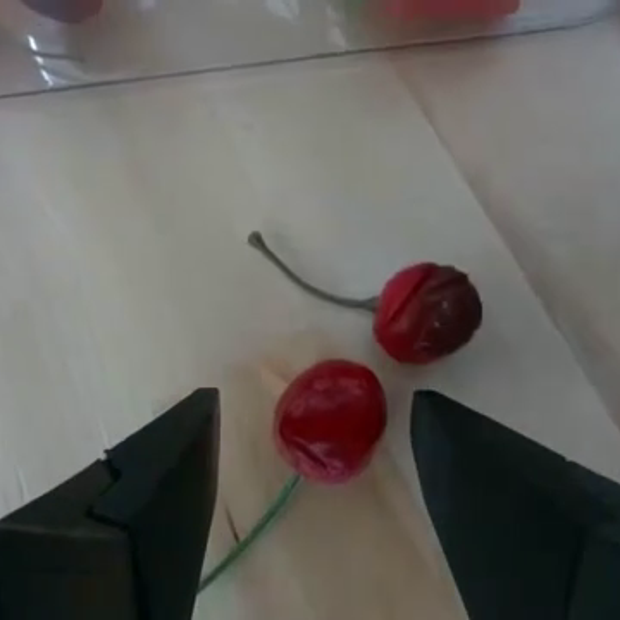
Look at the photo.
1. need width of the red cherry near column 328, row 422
20 millimetres
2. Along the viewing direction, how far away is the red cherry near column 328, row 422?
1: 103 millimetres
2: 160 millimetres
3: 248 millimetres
1: 103 millimetres
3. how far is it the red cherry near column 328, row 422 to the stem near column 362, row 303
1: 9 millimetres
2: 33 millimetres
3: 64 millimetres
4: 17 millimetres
2: 33 millimetres
